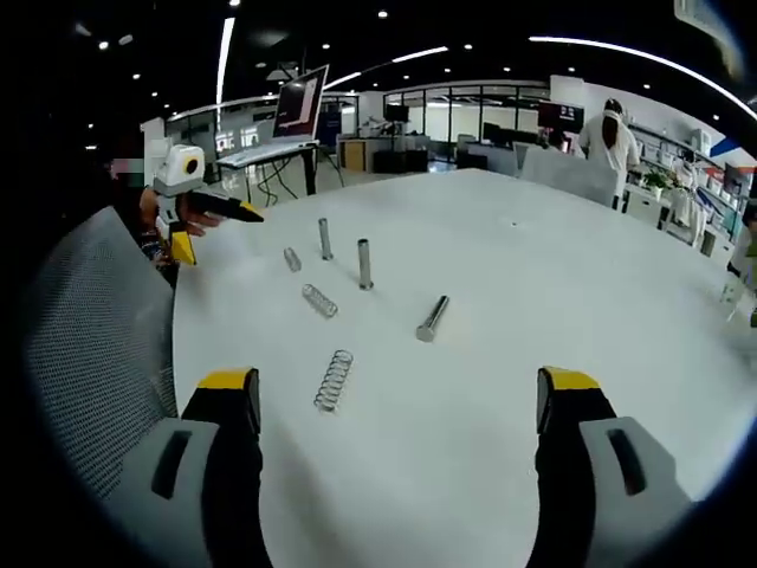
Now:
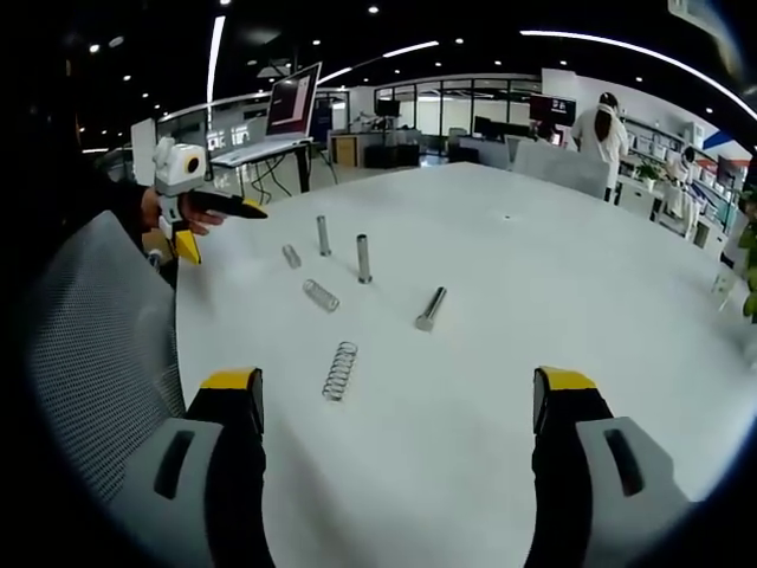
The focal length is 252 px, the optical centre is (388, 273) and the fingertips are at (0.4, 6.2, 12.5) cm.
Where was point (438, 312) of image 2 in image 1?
[441, 321]
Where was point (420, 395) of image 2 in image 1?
[418, 408]
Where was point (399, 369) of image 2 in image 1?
[396, 380]
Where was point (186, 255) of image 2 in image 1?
[181, 256]
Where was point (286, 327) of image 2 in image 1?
[283, 331]
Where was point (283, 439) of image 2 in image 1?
[279, 442]
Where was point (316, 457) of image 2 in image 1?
[312, 460]
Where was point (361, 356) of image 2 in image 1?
[356, 365]
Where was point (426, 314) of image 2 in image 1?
[427, 323]
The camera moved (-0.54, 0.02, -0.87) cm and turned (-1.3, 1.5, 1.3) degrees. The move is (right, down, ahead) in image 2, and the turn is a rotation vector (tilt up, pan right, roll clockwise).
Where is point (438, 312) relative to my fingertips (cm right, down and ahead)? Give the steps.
Match in image 1: (441, 321)
Lens distortion: small
With the camera's turn undone = (441, 321) rotated by (1.3, -1.5, -1.3) degrees = (435, 314)
Disparity in x = 435 - 438 = -3 px, too small to triangulate
Depth by eye ≈ 27.6 cm
Right of the camera = (x - centre x) · depth / focal length = (438 - 388) · 27.6 / 252 = 5.5 cm
Down from the camera = (y - centre y) · depth / focal length = (312 - 273) · 27.6 / 252 = 4.3 cm
Offset = (right, down, depth) - fingertips = (5.5, 4.3, 27.6) - (0.4, 6.2, 12.5) = (5.1, -1.9, 15.1) cm
Between the fingers? no
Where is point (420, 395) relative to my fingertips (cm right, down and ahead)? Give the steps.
Match in image 1: (418, 408)
Lens distortion: too large to triangulate
Depth by eye ≈ 18.2 cm
Right of the camera ≈ 2.5 cm
Down from the camera ≈ 9.7 cm
Offset = (right, down, depth) - fingertips = (2.5, 9.7, 18.2) - (0.4, 6.2, 12.5) = (2.1, 3.5, 5.7) cm
Between the fingers? no
